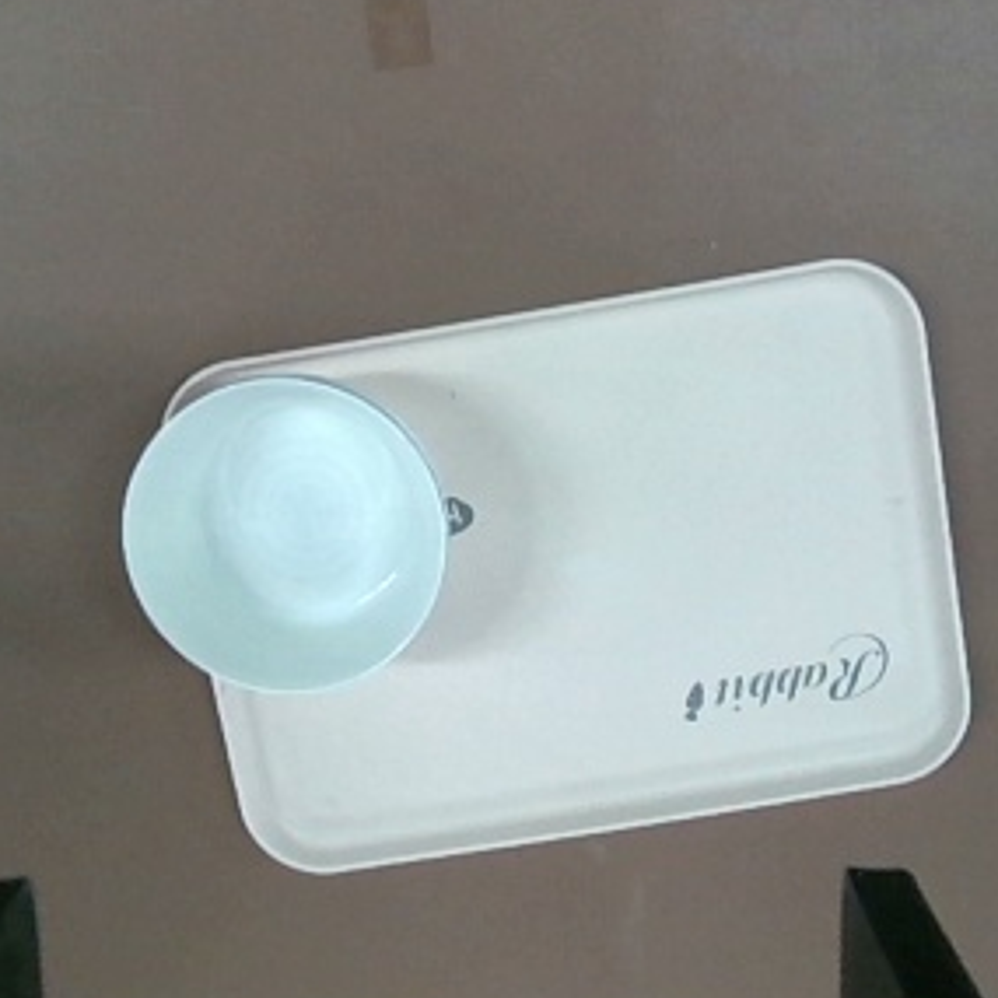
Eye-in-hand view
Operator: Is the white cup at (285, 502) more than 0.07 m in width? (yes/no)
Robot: Yes
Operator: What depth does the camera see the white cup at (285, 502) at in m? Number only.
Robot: 0.534
